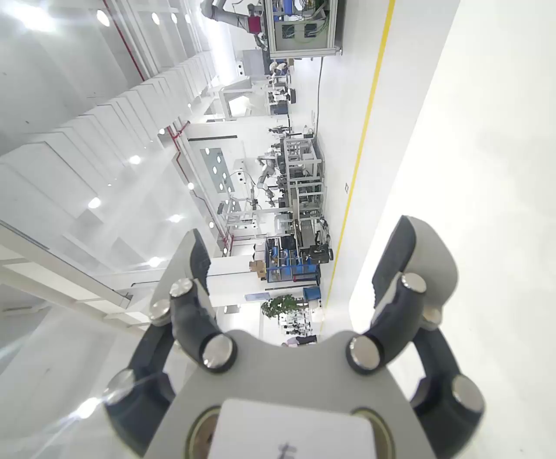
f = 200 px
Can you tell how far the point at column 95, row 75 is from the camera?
3.40 meters

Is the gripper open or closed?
It is open.

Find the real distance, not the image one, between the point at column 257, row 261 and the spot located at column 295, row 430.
6.08 meters

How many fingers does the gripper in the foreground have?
The gripper has two fingers.

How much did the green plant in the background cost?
Can't tell from the photo.

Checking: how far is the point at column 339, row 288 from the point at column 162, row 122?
4.93 meters

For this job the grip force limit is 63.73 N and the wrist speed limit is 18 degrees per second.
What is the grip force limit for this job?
63.73 N

